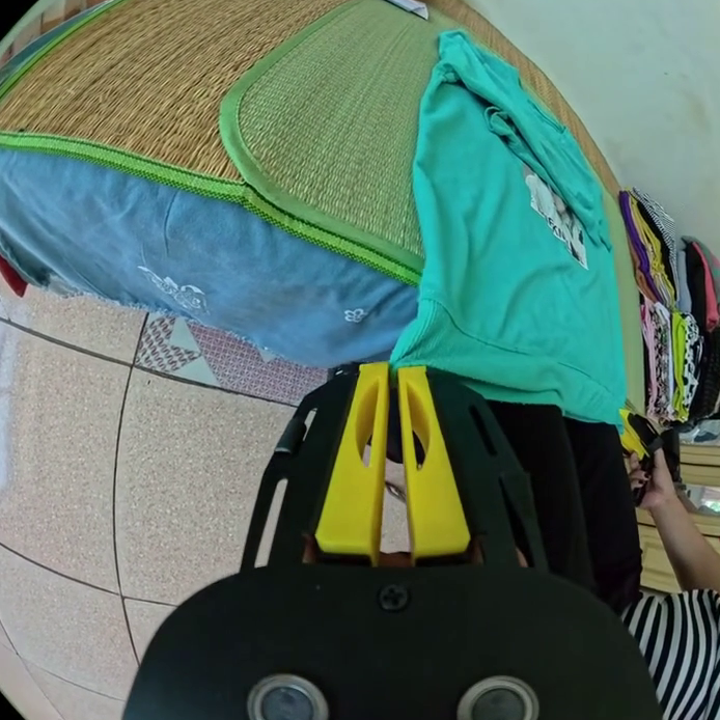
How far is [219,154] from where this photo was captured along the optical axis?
231 mm

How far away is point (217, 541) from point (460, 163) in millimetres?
1259

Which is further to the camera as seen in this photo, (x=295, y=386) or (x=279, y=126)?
(x=295, y=386)

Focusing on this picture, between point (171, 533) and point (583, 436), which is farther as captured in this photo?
point (171, 533)

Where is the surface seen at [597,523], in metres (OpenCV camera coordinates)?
(0.550, 0.383, 0.469)

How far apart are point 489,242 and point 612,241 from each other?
0.908 metres

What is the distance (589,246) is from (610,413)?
472 millimetres

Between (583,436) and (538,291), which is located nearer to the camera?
(538,291)

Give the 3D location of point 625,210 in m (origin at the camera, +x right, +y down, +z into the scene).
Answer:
(1.272, -0.778, 0.947)

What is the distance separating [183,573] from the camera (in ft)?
2.602

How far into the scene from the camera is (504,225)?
406 mm

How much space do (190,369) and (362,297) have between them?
792 mm

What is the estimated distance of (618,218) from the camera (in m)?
0.913

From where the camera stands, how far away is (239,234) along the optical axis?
0.273m

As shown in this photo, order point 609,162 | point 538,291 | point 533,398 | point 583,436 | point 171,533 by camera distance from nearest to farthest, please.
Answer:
point 533,398 < point 538,291 < point 583,436 < point 171,533 < point 609,162

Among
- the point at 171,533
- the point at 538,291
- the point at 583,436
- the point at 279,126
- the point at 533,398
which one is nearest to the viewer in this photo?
the point at 279,126

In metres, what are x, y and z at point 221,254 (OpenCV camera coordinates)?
(-0.156, -0.117, 0.299)

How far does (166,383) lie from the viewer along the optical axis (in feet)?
2.788

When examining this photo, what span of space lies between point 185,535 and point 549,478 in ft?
3.656

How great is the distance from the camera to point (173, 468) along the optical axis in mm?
836

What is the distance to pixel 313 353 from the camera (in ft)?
1.703

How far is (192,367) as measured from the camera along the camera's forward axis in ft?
2.927

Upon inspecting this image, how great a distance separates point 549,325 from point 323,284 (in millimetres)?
381
